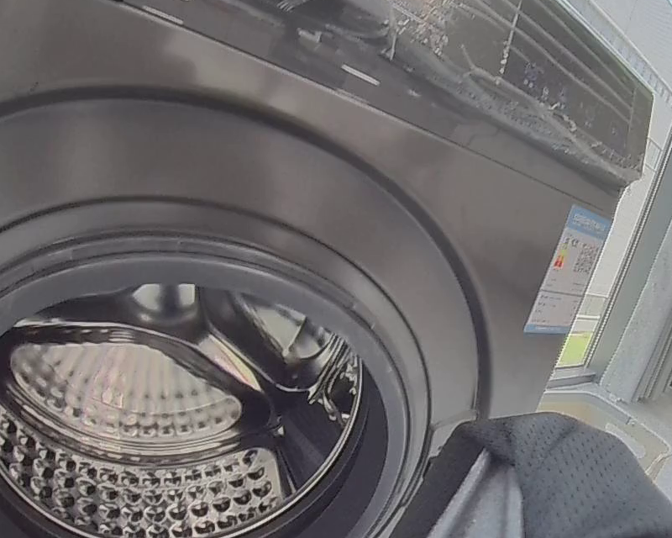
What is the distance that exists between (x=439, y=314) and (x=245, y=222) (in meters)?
0.143

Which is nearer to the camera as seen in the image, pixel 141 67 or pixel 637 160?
pixel 141 67

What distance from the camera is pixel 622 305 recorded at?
173.8 cm

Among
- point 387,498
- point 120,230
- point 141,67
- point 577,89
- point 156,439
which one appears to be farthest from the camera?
point 156,439

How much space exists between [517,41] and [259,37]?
0.151m

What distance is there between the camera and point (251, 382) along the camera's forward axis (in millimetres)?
625

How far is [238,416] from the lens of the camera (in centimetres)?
63.3

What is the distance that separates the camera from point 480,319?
0.308m

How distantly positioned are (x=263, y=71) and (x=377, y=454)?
0.284 meters

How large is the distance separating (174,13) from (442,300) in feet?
0.741

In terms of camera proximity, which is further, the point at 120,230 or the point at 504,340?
the point at 504,340

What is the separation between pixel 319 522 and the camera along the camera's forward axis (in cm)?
38.7

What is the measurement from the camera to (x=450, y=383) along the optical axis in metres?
0.328

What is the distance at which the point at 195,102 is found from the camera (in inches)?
7.80

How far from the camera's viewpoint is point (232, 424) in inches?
24.64

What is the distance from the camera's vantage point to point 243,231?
0.235 m

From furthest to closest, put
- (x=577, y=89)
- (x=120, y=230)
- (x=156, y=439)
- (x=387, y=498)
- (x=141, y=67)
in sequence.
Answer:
(x=156, y=439) > (x=387, y=498) > (x=577, y=89) > (x=120, y=230) > (x=141, y=67)

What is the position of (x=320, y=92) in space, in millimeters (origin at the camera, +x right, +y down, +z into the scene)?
(-11, -84, 208)

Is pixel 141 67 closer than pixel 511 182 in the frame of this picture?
Yes

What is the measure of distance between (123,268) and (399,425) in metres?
0.210

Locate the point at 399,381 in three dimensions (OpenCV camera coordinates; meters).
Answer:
(0.040, 0.077, 0.302)

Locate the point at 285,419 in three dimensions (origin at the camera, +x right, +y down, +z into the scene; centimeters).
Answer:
(-7.9, 20.9, 63.7)

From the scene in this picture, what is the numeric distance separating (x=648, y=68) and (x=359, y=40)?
1780 mm
